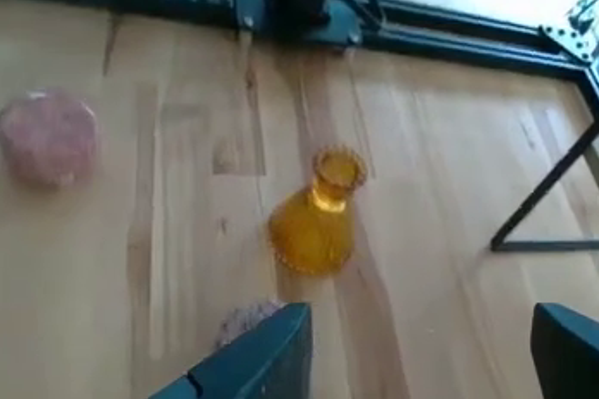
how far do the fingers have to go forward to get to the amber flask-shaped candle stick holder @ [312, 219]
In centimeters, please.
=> Something like 29.4cm.
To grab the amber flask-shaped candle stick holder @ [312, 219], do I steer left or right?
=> I'm going with left.
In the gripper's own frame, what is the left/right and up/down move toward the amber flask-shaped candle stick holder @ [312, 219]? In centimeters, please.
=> Go 6.1cm left and 8.4cm down.
